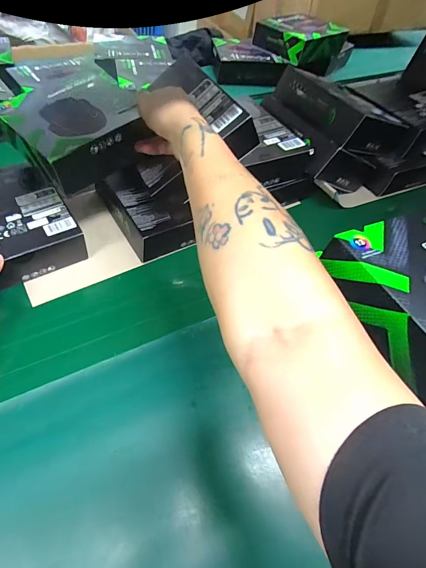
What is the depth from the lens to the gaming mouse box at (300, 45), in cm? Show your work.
Edges: (256, 23), (340, 53)
True span parallel to the image plane ≈ 22.6 cm
Apparent span = √((340 - 256)² + (53 - 23)²) = 89 px
Focal length ≈ 330 px
Depth = focal length · true span / apparent span = 330 · 22.6 / 89 = 83.8 cm
